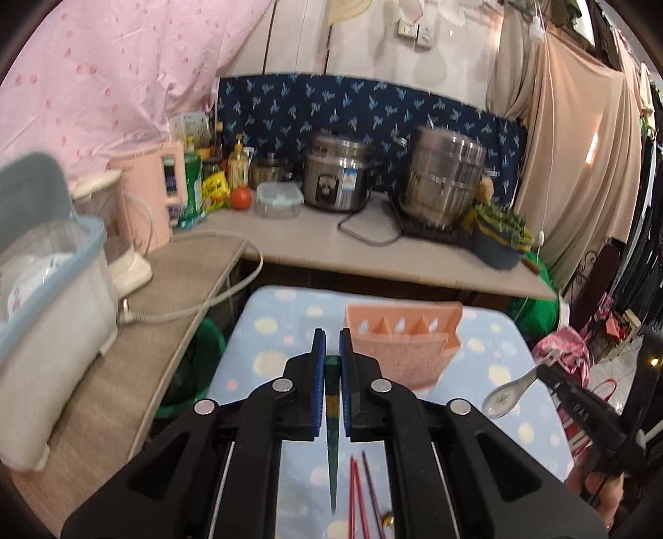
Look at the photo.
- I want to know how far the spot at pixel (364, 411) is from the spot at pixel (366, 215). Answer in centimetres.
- They're about 88.5 centimetres apart.
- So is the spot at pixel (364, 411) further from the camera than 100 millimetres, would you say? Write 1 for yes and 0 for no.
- 0
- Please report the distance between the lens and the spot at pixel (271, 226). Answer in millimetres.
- I'd say 741 millimetres.
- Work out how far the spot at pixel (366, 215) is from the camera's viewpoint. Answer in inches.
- Roughly 35.8 inches.
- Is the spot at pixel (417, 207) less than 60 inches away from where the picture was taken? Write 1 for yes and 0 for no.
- 1
